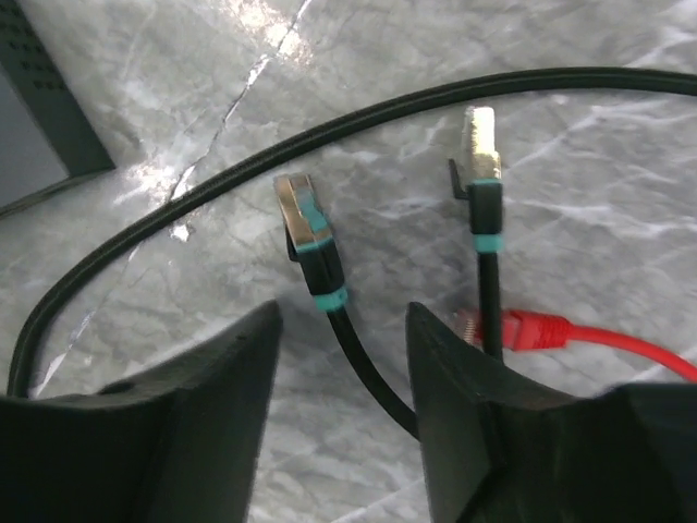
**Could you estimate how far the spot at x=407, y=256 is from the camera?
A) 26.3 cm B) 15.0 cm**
B) 15.0 cm

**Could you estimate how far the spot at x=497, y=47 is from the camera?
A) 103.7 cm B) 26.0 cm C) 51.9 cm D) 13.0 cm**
D) 13.0 cm

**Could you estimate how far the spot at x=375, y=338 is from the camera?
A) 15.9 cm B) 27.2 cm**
A) 15.9 cm

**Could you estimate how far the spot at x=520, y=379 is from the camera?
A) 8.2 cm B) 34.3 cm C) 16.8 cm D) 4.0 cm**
A) 8.2 cm

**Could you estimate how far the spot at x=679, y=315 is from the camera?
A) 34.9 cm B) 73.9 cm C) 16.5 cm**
C) 16.5 cm

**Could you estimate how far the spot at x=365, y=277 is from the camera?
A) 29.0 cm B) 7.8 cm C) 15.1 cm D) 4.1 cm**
C) 15.1 cm

